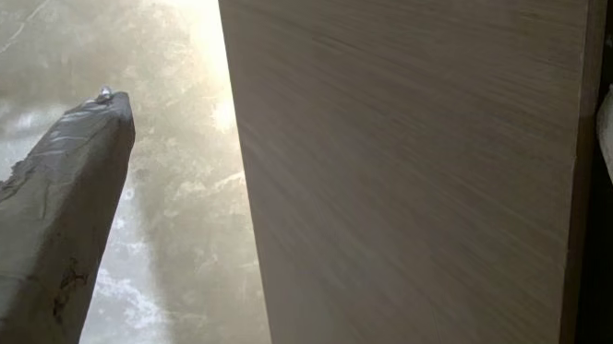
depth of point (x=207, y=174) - 65 cm
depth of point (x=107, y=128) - 11 cm
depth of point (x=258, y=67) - 27 cm
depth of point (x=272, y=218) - 31 cm
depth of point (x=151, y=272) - 67 cm
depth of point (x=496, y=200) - 14 cm
